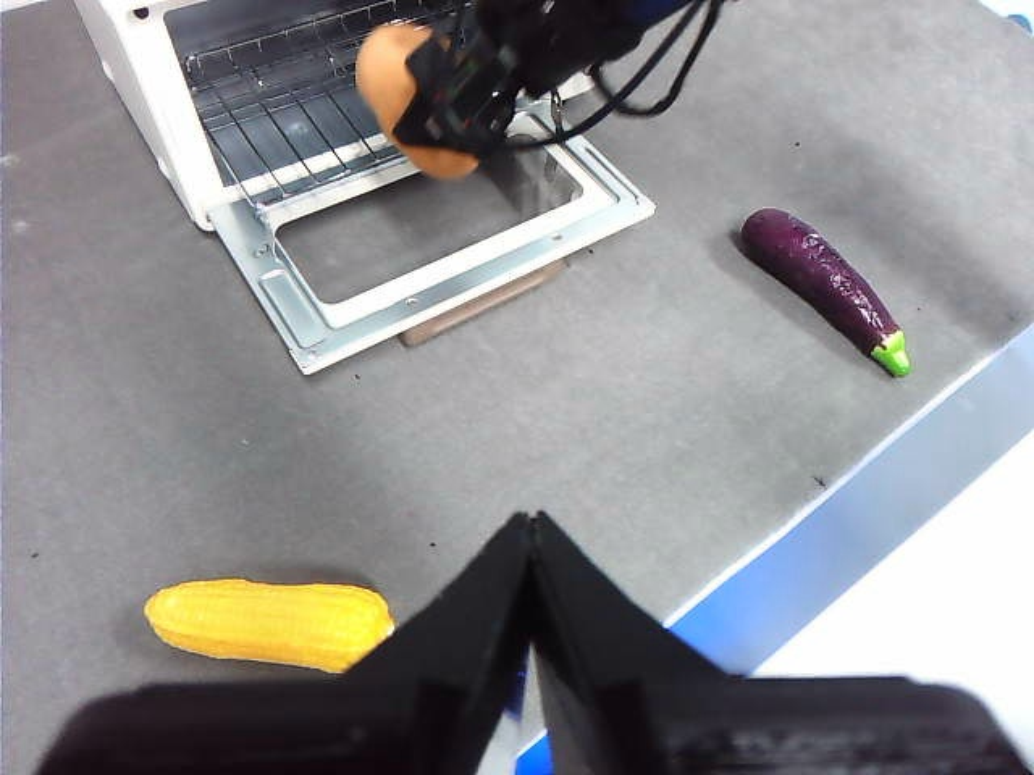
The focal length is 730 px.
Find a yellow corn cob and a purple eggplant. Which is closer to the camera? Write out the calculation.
Yellow corn cob: at (311, 625), depth ≈ 39.6 cm
Purple eggplant: at (784, 246), depth ≈ 58.2 cm
Compare the depths: 39.6 < 58.2
Closer: yellow corn cob
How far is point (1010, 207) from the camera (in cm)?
66.6
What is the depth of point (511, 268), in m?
0.51
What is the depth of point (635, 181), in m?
0.64
